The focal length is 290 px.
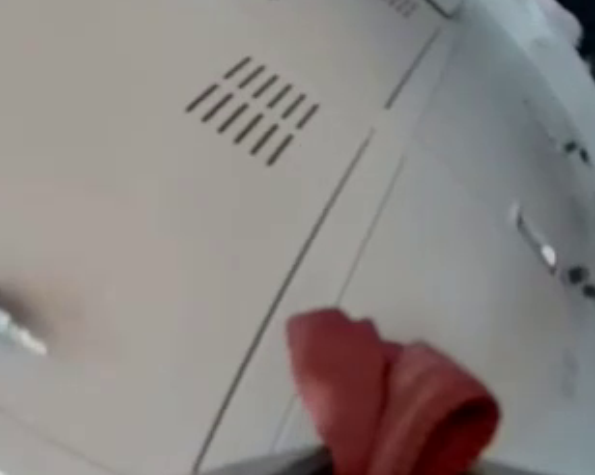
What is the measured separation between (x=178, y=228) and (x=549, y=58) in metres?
0.845

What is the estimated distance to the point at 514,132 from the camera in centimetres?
33.6

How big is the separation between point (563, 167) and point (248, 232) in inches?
22.76

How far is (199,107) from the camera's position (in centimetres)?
17.1

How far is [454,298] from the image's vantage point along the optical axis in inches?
7.73

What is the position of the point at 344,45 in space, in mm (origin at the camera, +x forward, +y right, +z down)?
(240, 34, -169)

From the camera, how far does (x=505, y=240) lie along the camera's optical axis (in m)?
0.247

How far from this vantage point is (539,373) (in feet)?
0.716

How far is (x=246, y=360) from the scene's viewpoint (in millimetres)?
134

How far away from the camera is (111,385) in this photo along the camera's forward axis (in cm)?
11.1

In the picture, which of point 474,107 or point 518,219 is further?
point 474,107

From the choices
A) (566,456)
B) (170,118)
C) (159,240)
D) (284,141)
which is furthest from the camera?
(566,456)

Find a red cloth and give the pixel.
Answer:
[393, 425]

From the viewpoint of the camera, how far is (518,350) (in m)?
0.212

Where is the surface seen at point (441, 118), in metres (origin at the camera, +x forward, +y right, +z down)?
(0.261, 0.134, -0.123)

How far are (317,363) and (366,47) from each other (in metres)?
0.275

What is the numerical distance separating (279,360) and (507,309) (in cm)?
22.0

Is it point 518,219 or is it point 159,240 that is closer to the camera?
point 159,240
